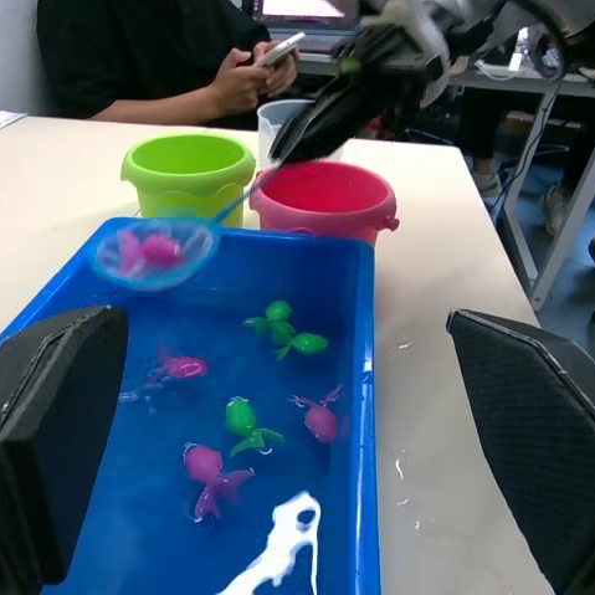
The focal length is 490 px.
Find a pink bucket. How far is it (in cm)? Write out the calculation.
Position in the image: (323, 198)
Opposite edges: (260, 190), (395, 209)
Span in pixels = sqrt((395 - 260)^2 + (209 - 190)^2) = 136 px
True span: about 10.0 cm
Depth = focal length * true span / span in pixels = 490 * 10.0 / 136 = 36.0 cm
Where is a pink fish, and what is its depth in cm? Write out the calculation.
Position in the image: (203, 461)
Opposite edges: (195, 507), (222, 457)
Span in pixels = sqrt((222 - 195)^2 + (507 - 457)^2) = 57 px
True span: about 2.8 cm
Depth = focal length * true span / span in pixels = 490 * 2.8 / 57 = 24.1 cm
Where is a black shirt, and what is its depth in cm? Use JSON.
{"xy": [108, 49], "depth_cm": 89.0}
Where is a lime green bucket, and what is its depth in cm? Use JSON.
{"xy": [183, 188], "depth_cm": 35.8}
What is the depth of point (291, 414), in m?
0.289
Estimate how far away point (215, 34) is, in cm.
98.8
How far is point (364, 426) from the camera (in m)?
0.211
